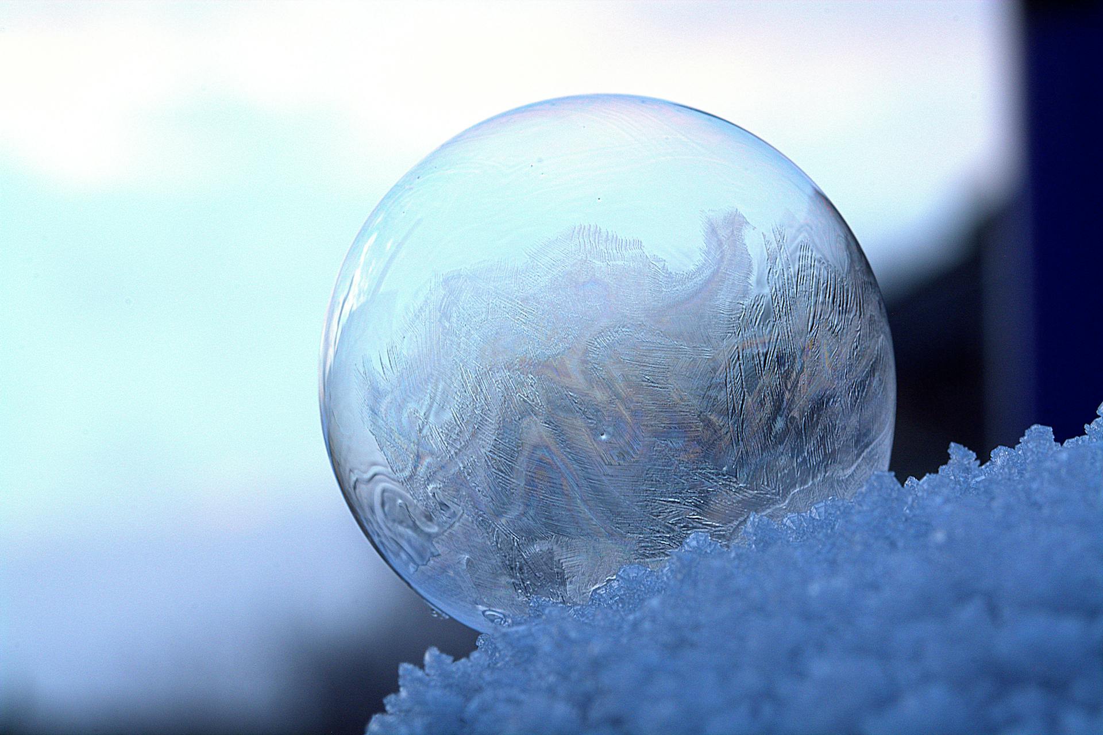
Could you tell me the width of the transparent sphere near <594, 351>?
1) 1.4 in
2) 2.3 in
2
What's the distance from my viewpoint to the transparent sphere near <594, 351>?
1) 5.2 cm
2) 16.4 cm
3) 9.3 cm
2
